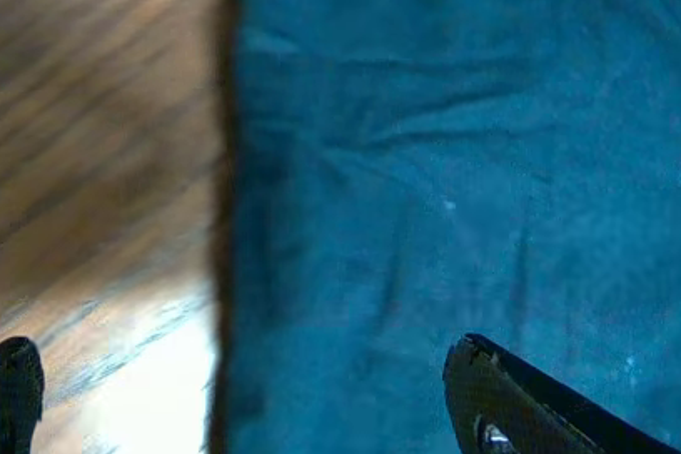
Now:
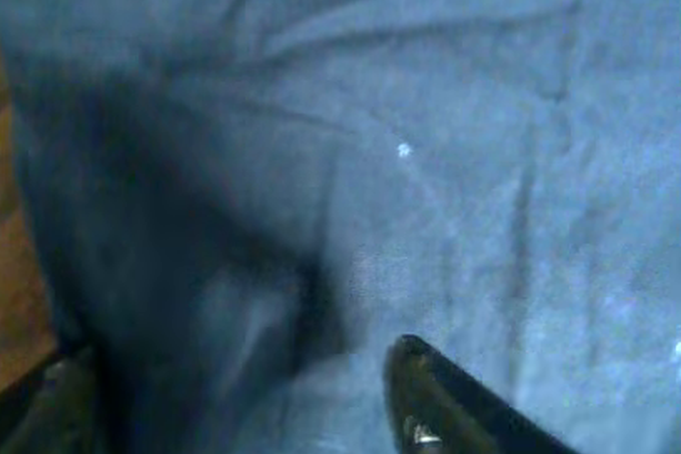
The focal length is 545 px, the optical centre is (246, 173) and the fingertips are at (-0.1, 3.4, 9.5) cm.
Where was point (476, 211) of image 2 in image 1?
[494, 249]
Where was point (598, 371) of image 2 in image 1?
[573, 369]
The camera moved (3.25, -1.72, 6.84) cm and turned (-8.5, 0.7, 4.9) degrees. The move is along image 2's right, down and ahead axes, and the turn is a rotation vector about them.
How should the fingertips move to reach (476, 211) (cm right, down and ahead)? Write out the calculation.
Same point in image 1: (494, 249)
Lens distortion: small
Without the rotation = (494, 249) rotated by (8.5, -0.7, -4.9) degrees = (486, 147)
Shift in y = 147 − 211 = -64 px
Pixels from centre = 147 − 173 = -26 px
Depth = (focal length × move down − pixels from centre × move ahead) ÷ shift = (545 × (-1.72) − (-26) × 6.84) ÷ (-64) = (-937.4 − (-177.84)) ÷ (-64) = -759.56 ÷ (-64) = 11.9 cm
Right of the camera = (x − centre x) × depth ÷ focal length = (476 − 246) × 11.9 ÷ 545 = 5.0 cm
Down from the camera = (y − centre y) × depth ÷ focal length = (211 − 173) × 11.9 ÷ 545 = 0.8 cm
From the fingertips = (right, down, depth) − fingertips = (5.0, 0.8, 11.9) − (-0.1, 3.4, 9.5) = (5.1, -2.6, 2.4) cm
If I closed now, would that point be between the fingertips? no
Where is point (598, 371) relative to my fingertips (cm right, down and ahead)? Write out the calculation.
Same point in image 1: (573, 369)
Lens distortion: small
Without the rotation = (573, 369) rotated by (8.5, -0.7, -4.9) degrees = (564, 254)
Shift in y = 254 − 371 = -117 px
Pixels from centre = 254 − 173 = 81 px
Depth = (focal length × move down − pixels from centre × move ahead) ÷ shift = (545 × (-1.72) − 81 × 6.84) ÷ (-117) = (-937.4 − 554.04) ÷ (-117) = -1491.44 ÷ (-117) = 12.7 cm
Right of the camera = (x − centre x) × depth ÷ focal length = (598 − 246) × 12.7 ÷ 545 = 8.2 cm
Down from the camera = (y − centre y) × depth ÷ focal length = (371 − 173) × 12.7 ÷ 545 = 4.6 cm
From the fingertips = (right, down, depth) − fingertips = (8.2, 4.6, 12.7) − (-0.1, 3.4, 9.5) = (8.3, 1.2, 3.2) cm
If I closed now, would that point be between the fingertips? no
